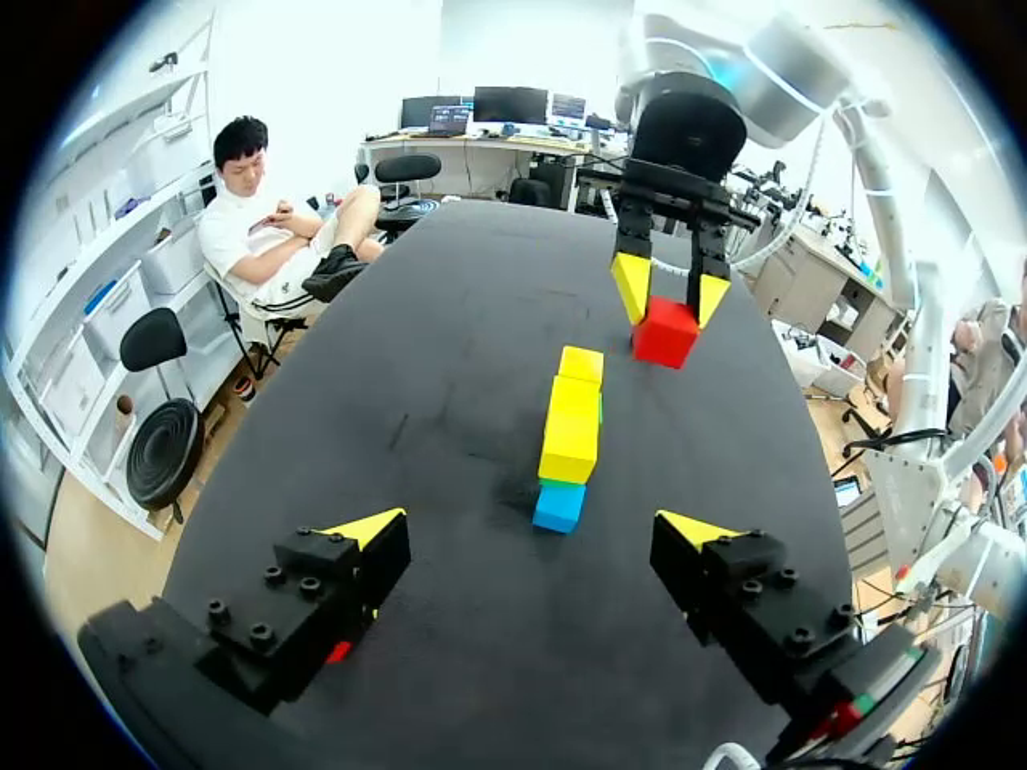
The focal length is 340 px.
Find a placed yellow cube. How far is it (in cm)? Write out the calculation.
Location: (580, 361)
Opposite edges: (560, 359), (602, 369)
Apparent span = sqrt((602 - 560)^2 + (369 - 359)^2) = 43 px
Physical span: about 3.1 cm
Distance from the camera = focal length * physical span / apparent span = 340 * 3.1 / 43 = 24.5 cm
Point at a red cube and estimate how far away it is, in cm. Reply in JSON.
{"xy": [665, 336], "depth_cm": 18.1}
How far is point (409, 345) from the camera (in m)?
0.360
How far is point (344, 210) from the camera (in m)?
0.948
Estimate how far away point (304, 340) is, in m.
0.351
